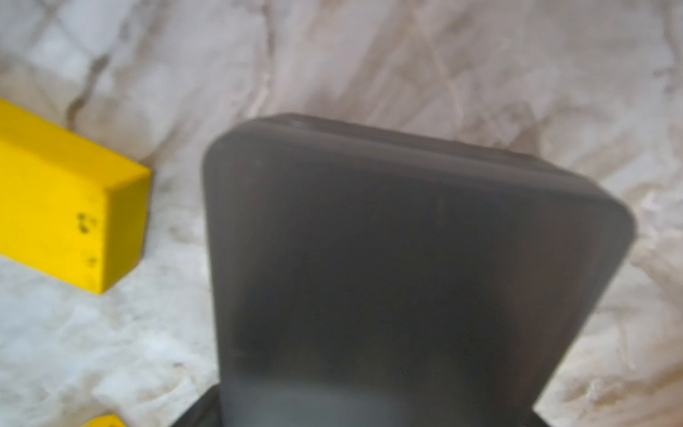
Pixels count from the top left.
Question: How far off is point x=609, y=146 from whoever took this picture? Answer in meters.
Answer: 0.062 meters

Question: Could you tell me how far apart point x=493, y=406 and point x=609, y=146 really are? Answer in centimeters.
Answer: 5.7 centimeters

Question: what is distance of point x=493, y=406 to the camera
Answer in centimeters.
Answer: 5.8 centimeters

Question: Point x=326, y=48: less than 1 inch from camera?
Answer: No

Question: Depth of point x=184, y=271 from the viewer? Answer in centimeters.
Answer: 8.9 centimeters

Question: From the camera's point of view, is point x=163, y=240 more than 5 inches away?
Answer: No

